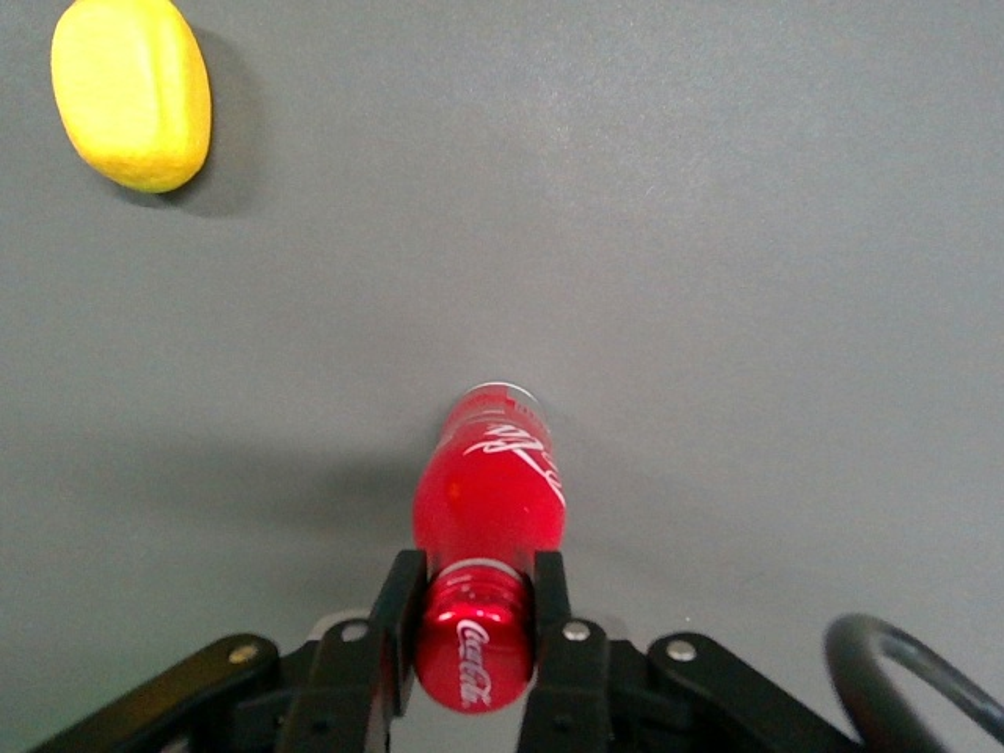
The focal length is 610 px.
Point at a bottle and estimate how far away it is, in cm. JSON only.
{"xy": [490, 501], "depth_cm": 17.5}
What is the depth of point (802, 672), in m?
0.339
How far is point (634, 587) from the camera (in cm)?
32.4
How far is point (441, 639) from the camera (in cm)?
12.5
